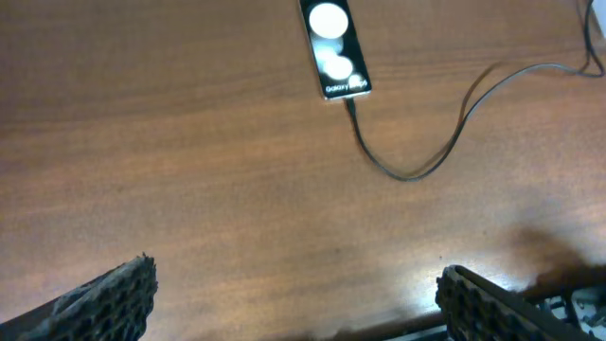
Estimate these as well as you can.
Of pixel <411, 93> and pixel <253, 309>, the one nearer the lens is pixel <253, 309>.
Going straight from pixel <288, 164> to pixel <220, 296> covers 18.1 centimetres.
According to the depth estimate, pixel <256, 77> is 42.0 centimetres from the camera.
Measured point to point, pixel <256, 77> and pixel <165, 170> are 17.1 centimetres apart.
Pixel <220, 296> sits 36.3 centimetres from the camera.
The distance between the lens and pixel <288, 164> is 40.2 centimetres.
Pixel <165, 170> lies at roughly 38.4 centimetres from the camera.
